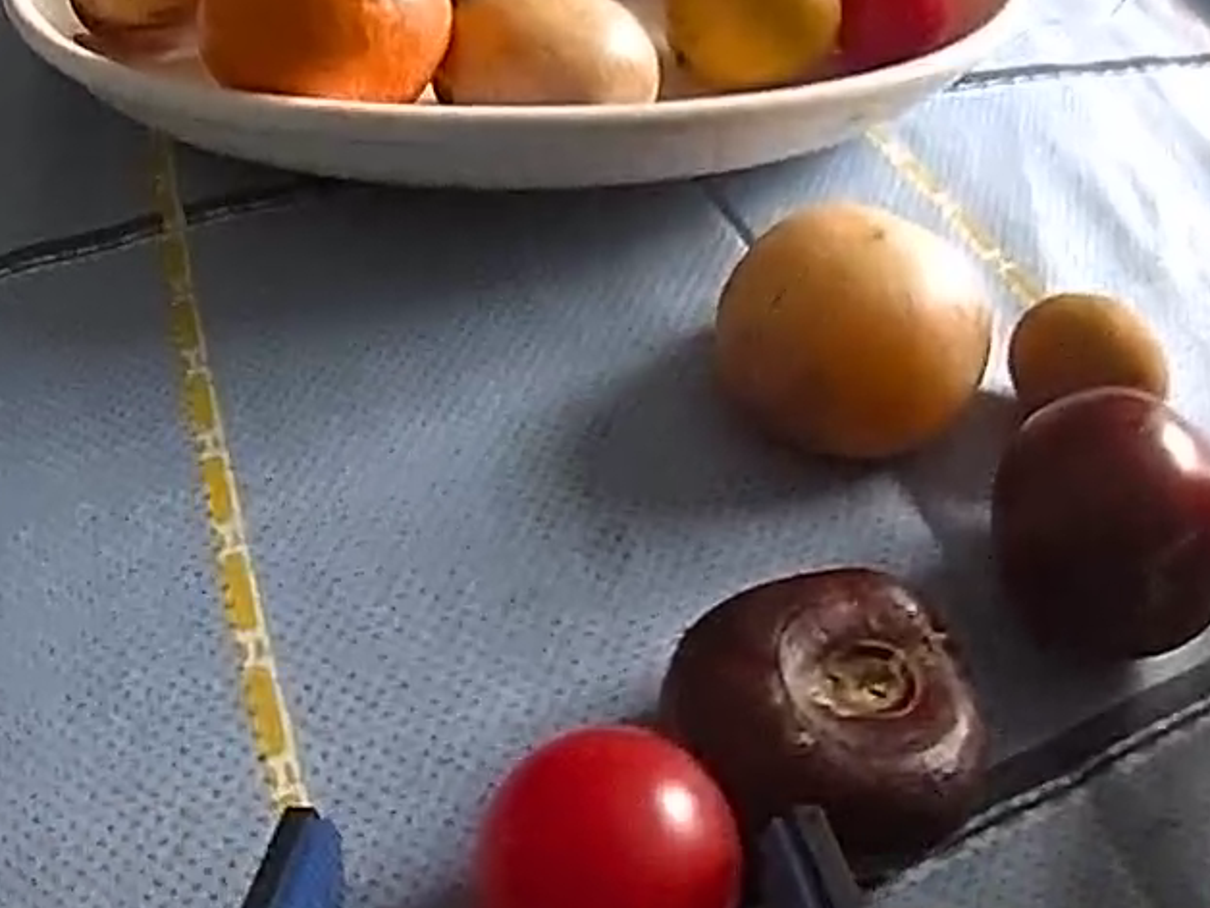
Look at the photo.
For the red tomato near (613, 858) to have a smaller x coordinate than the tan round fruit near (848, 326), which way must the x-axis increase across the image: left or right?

right

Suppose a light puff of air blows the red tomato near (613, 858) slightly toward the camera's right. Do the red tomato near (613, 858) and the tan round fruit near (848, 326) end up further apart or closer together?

closer together

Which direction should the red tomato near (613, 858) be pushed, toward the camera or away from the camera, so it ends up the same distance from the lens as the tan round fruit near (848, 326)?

away from the camera

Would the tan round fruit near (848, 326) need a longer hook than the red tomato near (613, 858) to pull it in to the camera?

yes

